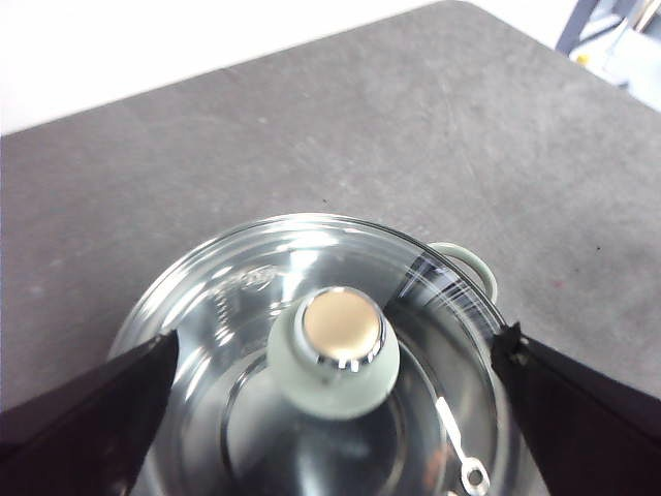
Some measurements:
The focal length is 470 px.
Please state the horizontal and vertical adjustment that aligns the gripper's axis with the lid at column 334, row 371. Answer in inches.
0.1in left; 2.6in down
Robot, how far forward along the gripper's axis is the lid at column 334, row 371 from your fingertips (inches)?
around 3.2in
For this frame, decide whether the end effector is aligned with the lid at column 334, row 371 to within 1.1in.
no
